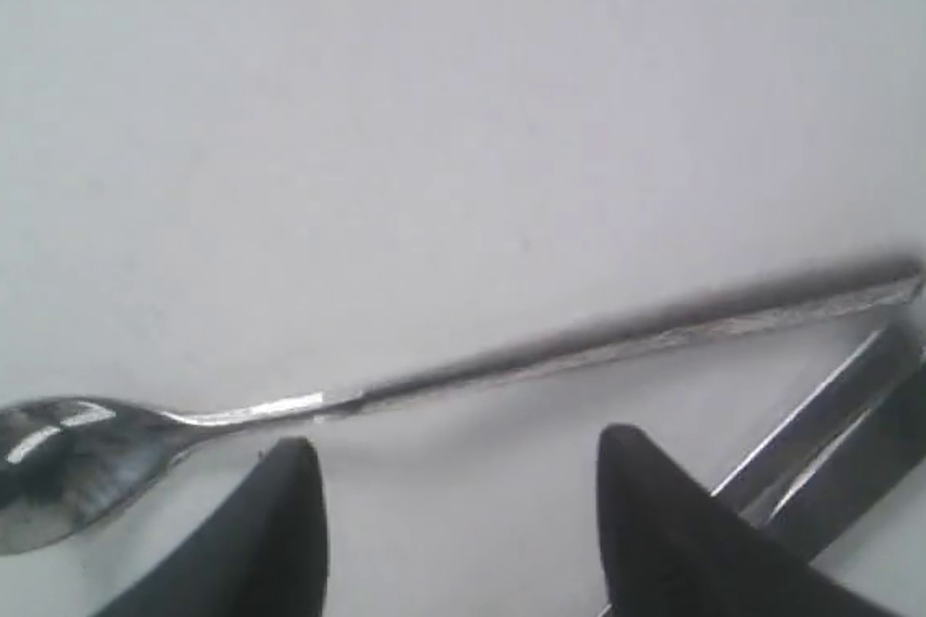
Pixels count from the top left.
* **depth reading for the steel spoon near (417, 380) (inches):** 6.7
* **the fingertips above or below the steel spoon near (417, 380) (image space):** below
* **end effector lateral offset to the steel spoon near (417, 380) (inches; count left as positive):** 0.2
